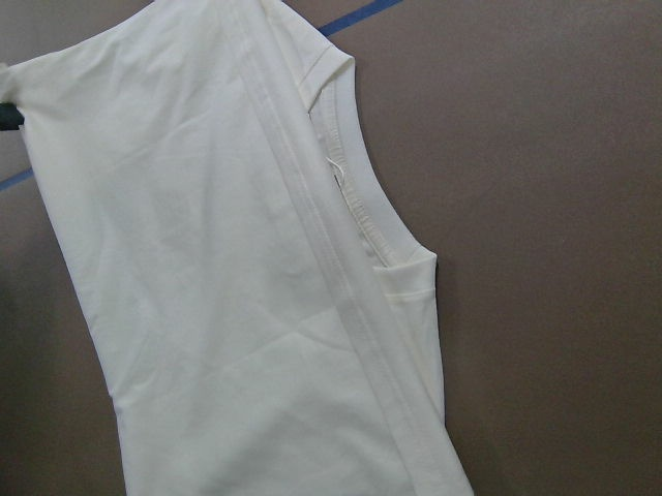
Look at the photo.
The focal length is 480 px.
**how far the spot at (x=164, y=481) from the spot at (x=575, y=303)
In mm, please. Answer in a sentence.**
The Euclidean distance from the spot at (x=164, y=481) to the spot at (x=575, y=303) measures 342 mm.

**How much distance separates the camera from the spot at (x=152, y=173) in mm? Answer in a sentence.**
From where the picture was taken, the spot at (x=152, y=173) is about 437 mm away.

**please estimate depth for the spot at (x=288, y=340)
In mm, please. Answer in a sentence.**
From the viewpoint of this photo, the spot at (x=288, y=340) is 362 mm away.

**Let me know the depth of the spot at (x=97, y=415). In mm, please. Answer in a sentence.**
The z-distance from the camera to the spot at (x=97, y=415) is 447 mm.

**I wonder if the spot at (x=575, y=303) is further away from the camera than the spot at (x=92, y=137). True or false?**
False

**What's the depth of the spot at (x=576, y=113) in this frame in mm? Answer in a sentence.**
The depth of the spot at (x=576, y=113) is 295 mm.

